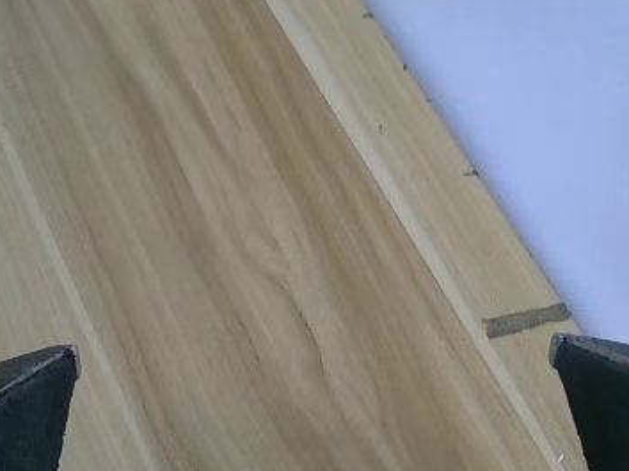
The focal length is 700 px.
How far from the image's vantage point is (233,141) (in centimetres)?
30.4

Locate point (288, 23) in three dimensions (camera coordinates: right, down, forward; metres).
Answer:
(-0.013, -0.104, 0.353)

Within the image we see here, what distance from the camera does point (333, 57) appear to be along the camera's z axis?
0.352m

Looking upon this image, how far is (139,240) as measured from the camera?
26.4cm

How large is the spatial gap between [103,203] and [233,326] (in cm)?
7.0

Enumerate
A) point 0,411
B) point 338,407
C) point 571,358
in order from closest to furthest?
point 0,411 < point 571,358 < point 338,407

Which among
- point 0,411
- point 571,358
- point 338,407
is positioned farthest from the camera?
point 338,407

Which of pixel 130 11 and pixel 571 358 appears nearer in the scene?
pixel 571 358

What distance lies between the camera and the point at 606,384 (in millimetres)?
91

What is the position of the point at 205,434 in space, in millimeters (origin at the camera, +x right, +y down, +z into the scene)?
(-38, 69, 234)

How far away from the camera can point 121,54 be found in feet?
1.007

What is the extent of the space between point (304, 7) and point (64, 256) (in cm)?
18.8

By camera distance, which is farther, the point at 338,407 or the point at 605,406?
the point at 338,407

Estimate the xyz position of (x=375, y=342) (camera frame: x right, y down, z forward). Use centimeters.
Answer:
(2.4, 4.2, 27.6)

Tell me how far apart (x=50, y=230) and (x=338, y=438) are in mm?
131

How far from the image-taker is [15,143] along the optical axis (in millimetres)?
266

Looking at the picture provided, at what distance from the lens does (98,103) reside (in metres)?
0.290

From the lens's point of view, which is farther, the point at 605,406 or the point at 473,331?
the point at 473,331

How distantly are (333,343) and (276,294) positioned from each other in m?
0.029

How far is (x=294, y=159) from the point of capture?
31.1 centimetres

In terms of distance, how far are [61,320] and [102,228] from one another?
4.2 centimetres

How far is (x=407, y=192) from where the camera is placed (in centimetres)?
32.4

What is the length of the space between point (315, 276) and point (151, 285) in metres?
0.066
